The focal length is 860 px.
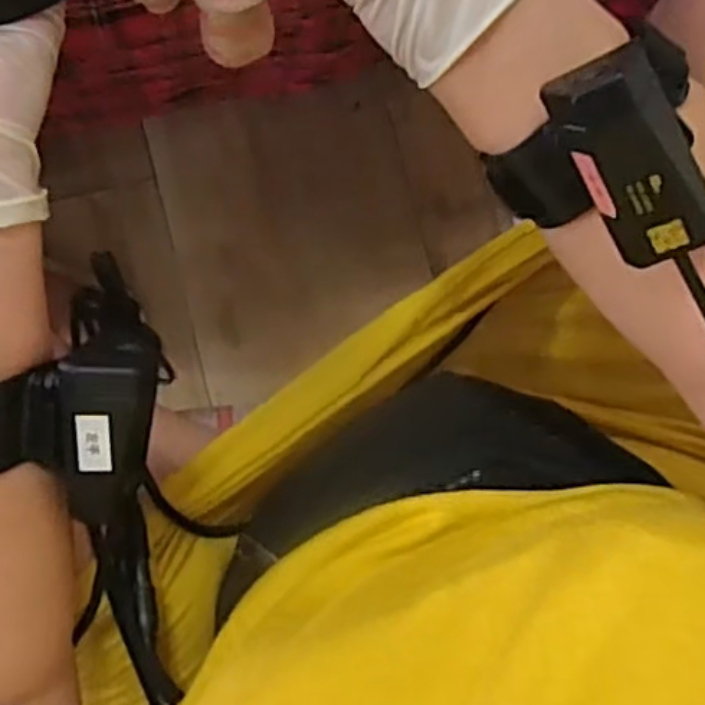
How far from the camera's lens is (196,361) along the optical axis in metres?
0.874

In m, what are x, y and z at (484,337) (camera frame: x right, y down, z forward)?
(0.077, -0.012, 0.535)

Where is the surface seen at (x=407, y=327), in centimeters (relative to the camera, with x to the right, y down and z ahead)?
(2.9, -1.6, 48.0)

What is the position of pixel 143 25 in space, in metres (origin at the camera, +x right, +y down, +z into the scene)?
(-0.112, -0.175, 0.431)

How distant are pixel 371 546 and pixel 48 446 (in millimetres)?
134

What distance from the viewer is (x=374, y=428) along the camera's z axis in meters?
0.539

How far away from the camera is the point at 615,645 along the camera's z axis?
268mm

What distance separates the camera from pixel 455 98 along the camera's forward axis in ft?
1.058

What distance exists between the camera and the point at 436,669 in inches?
10.94

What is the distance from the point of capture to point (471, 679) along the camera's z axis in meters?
0.272

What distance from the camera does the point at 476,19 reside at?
29.5cm

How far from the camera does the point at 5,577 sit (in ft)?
1.087

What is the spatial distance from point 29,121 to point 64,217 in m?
0.597

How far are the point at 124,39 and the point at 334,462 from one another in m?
0.278

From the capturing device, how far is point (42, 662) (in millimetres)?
348

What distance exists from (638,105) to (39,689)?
30.4 cm

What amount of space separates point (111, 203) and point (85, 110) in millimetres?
342
